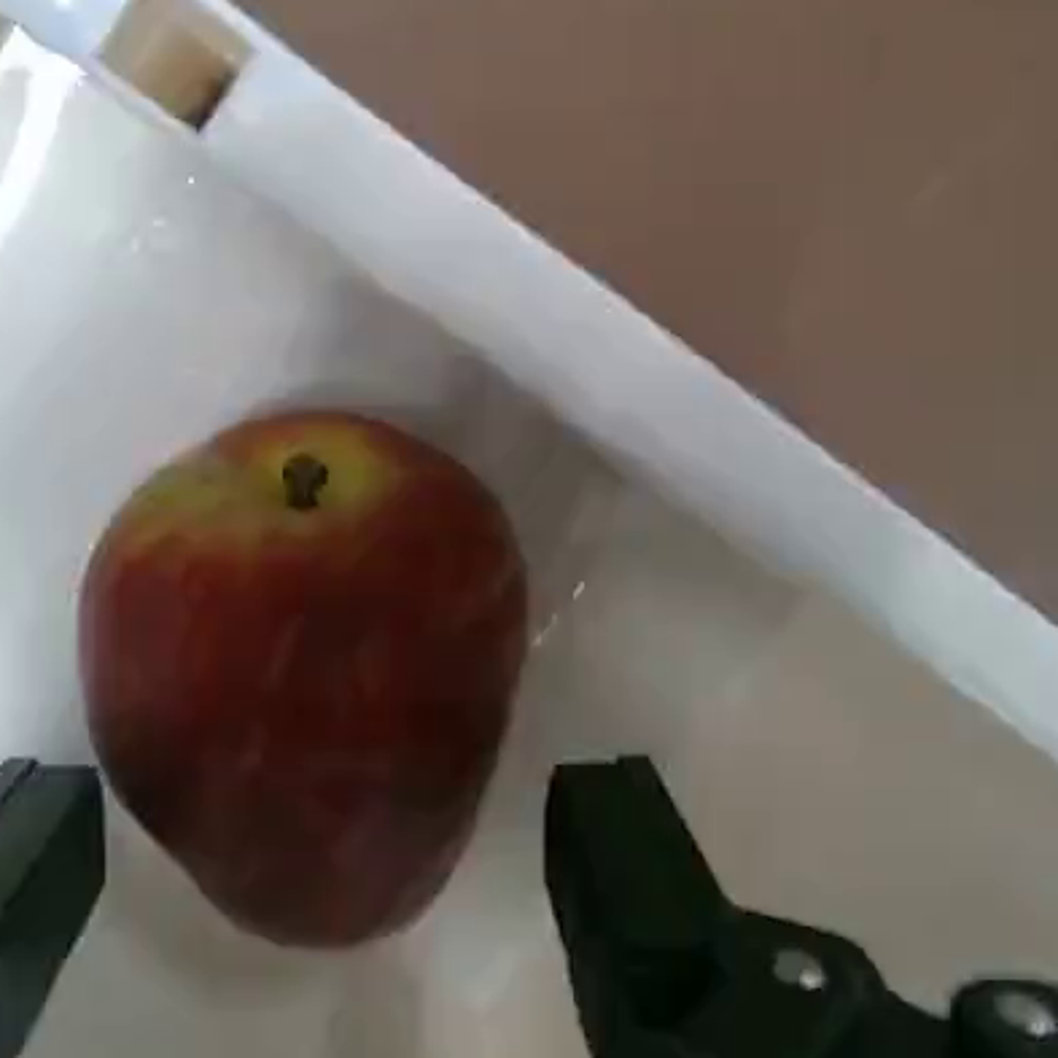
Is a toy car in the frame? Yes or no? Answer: No.
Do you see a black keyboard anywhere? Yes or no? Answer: No.
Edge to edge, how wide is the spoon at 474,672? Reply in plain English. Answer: I can't see the spoon here.
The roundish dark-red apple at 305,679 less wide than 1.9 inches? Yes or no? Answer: No.
